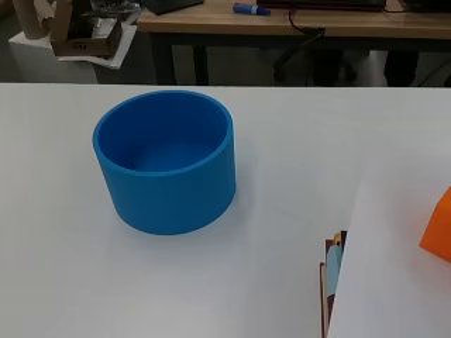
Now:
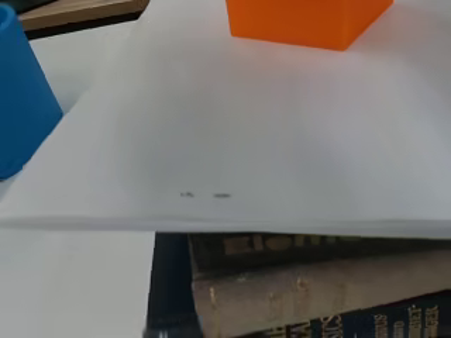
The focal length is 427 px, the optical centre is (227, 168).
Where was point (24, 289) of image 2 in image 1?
[230, 317]
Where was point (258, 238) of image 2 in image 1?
out of view
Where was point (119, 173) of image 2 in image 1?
out of view
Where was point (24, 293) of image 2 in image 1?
[231, 320]
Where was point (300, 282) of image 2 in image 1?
out of view
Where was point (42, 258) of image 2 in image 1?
[238, 297]
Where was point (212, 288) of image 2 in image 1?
out of view
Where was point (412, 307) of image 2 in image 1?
out of view
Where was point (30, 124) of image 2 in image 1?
[225, 193]
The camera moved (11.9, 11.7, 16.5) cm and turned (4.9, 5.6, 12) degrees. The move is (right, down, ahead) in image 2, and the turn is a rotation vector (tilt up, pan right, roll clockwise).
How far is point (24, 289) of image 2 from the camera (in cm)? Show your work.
In image 1: (230, 317)
Lens distortion: small
With the camera's turn undone = (230, 317) rotated by (-4.9, -5.6, -12) degrees = (224, 360)
Shift in x = 224 - 24 = 200 px
Pixels from centre = 224 - 227 = -3 px
Depth = (focal length × move right - pixels from centre × move ahead) / shift = (427 × 11.9 - (-3) × 16.5) / 200 = (5081.3 - (-49.5)) / 200 = 5130.8 / 200 = 25.7 cm
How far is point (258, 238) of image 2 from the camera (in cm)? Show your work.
In image 1: out of view, so can't triangulate
Depth by eye ≈ 11.0 cm
